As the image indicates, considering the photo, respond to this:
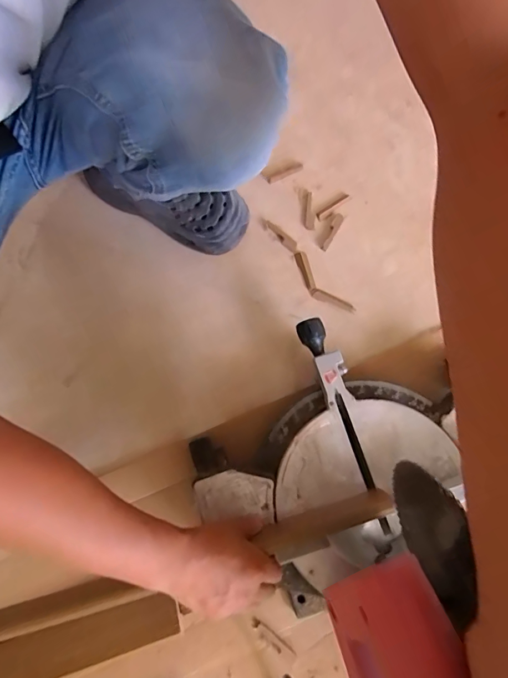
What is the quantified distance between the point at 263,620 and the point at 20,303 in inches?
24.14

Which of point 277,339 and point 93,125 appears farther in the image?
point 277,339

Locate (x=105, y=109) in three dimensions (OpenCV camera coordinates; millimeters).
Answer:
(-104, -161, 285)

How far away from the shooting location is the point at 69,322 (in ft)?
2.29

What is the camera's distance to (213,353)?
0.70 meters

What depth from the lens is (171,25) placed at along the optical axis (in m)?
0.25

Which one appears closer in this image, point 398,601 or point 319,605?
point 398,601

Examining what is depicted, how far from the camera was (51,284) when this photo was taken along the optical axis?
70.5 centimetres

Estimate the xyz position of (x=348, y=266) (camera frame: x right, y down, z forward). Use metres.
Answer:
(0.155, -0.120, 0.666)

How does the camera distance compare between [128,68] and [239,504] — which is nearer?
[128,68]

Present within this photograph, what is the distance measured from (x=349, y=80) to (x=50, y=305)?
67.5 cm

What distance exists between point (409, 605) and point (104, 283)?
0.68 m

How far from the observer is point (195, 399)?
0.68m

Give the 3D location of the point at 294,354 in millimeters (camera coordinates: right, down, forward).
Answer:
(65, 25, 653)

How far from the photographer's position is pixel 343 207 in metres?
0.69

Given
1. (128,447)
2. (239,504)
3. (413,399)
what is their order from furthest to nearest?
(128,447), (413,399), (239,504)

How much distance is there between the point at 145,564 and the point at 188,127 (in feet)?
1.21

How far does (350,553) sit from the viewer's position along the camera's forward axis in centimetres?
48.9

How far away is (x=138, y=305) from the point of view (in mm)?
727

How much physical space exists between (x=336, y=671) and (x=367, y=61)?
96.1cm

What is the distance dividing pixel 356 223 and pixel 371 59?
0.30 meters

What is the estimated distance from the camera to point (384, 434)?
0.54 meters

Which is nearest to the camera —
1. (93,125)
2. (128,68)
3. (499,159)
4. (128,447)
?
(499,159)
